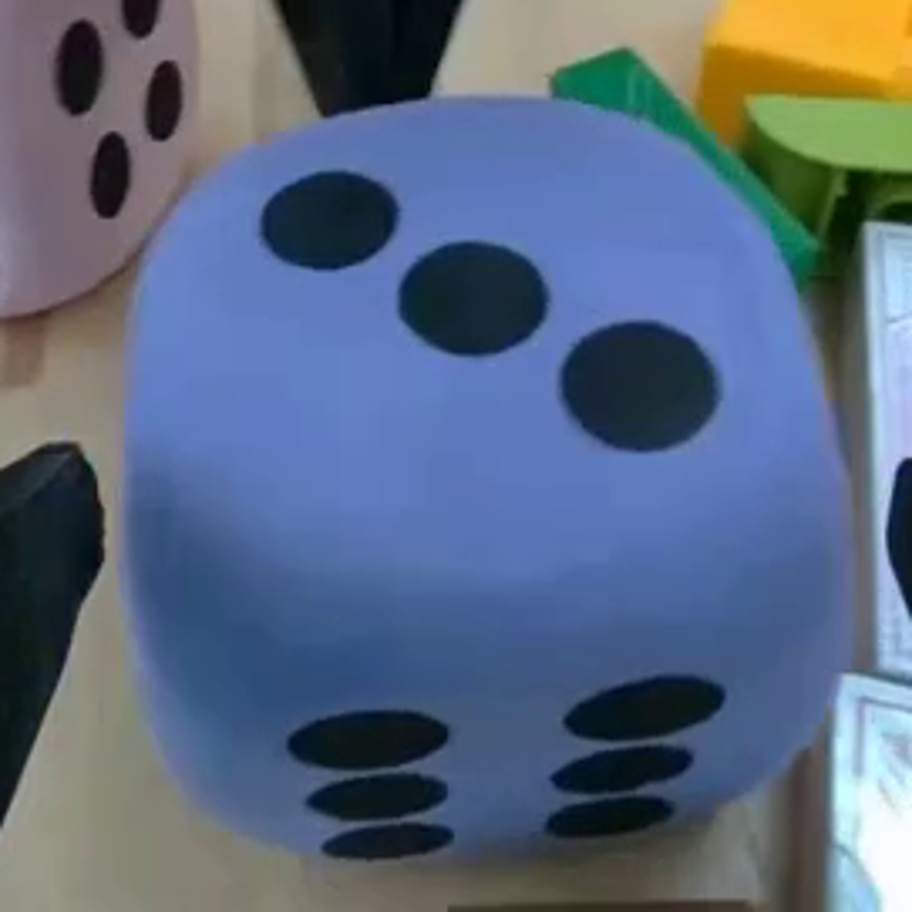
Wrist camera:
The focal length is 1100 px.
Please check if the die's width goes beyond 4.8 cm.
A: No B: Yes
B
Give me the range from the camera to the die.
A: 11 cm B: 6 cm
A
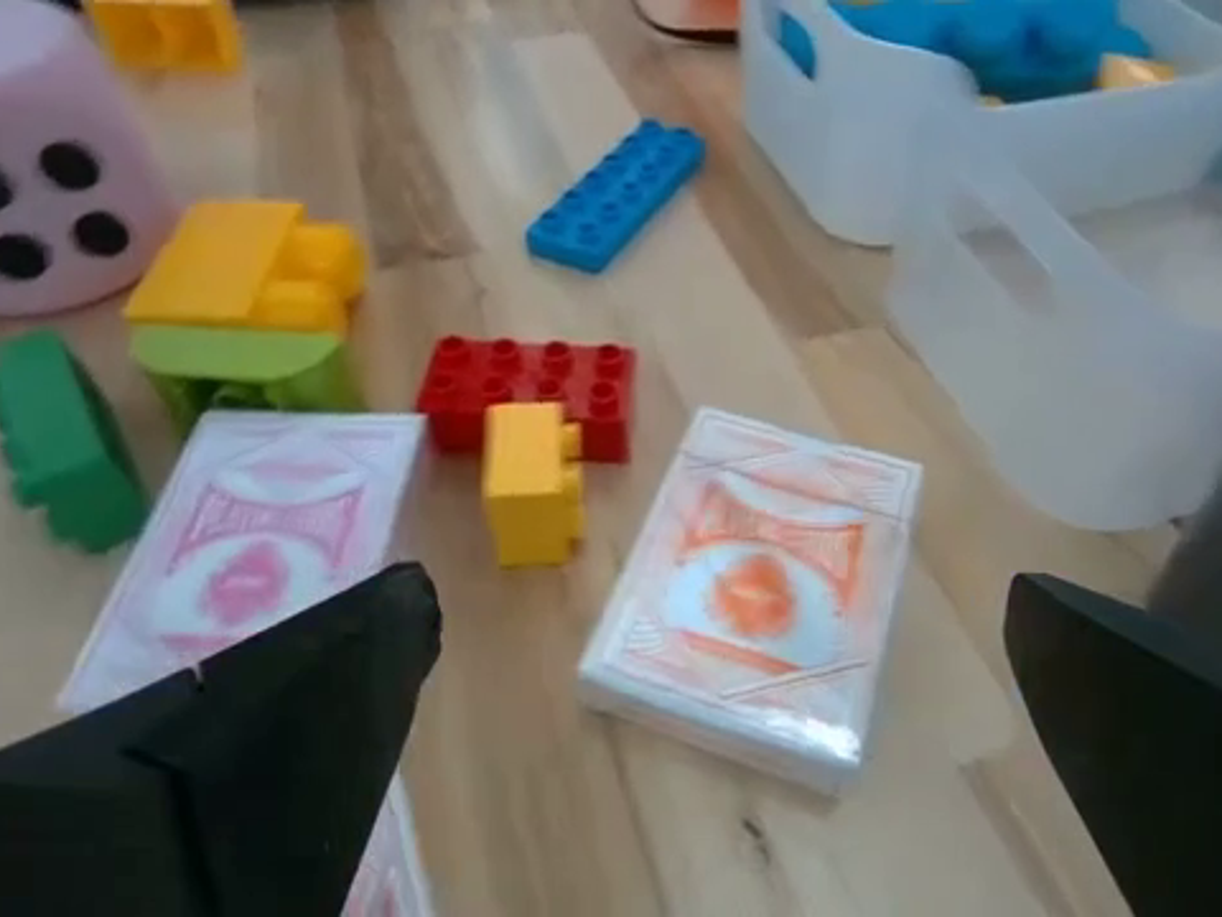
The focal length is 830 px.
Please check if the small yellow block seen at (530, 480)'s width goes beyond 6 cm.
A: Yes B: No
B
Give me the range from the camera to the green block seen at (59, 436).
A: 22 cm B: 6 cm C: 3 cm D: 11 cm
A
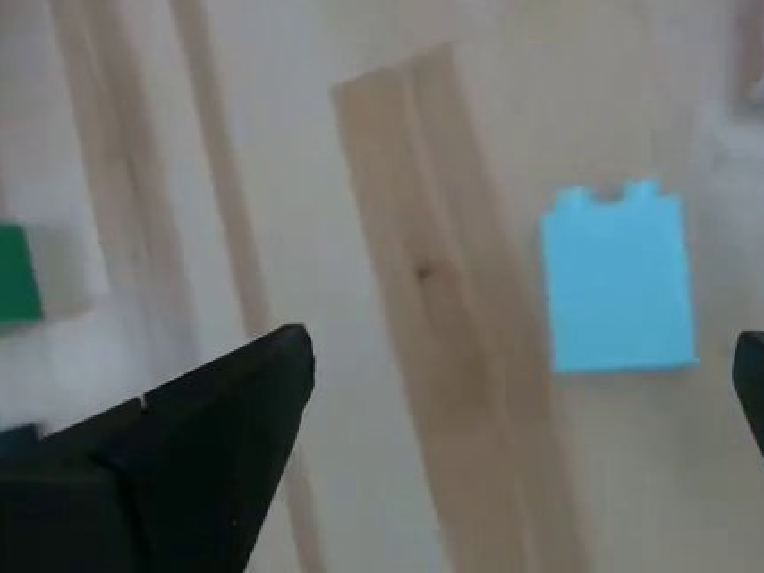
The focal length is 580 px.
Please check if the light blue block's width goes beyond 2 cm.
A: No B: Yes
B
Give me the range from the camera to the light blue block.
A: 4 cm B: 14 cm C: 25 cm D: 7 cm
B
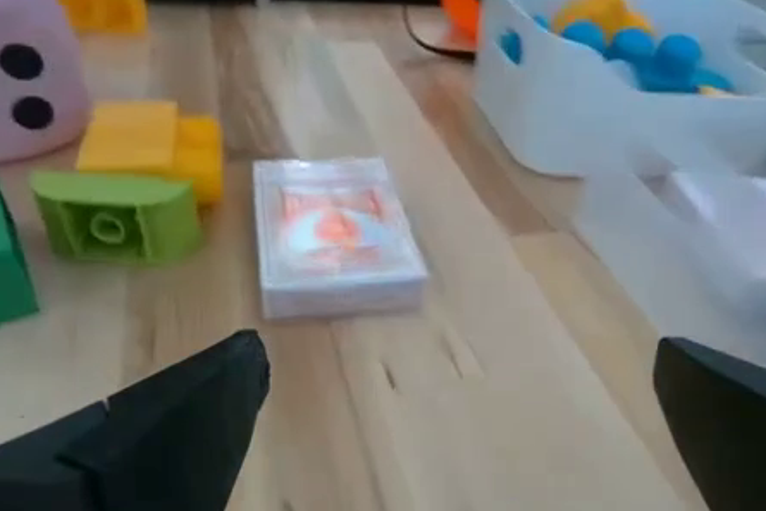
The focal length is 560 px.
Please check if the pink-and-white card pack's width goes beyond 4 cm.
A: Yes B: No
A
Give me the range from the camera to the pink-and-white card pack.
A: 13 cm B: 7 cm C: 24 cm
C
